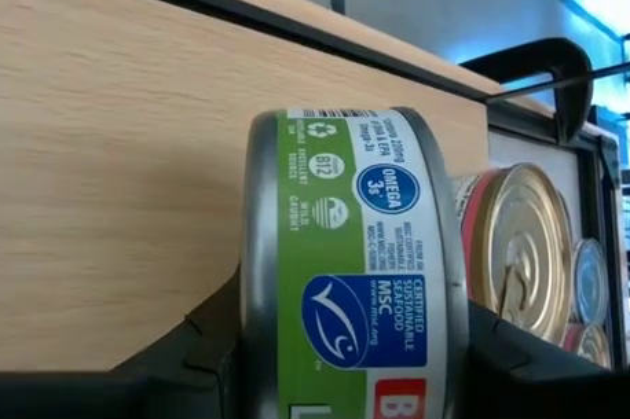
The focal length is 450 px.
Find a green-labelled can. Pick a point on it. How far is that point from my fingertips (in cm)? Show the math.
Where the fingertips would meet: pixel (324, 285), depth ≈ 11.0 cm
Green-labelled can: pixel (355, 272), depth ≈ 6.5 cm
Ahead = object depth − fingertip depth = 6.5 − 11.0 = -4.5 cm
Right of the fingertips ≈ 0.0 cm
Down from the fingertips ≈ -1.0 cm
Distance = √(ahead² + right² + down²) = √((-4.5)² + 0.0² + (-1.0)²) = 4.6 cm
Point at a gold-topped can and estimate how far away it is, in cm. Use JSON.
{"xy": [520, 265], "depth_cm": 18.1}
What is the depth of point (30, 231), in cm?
10.4
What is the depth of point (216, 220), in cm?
13.6
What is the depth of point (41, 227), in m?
0.105
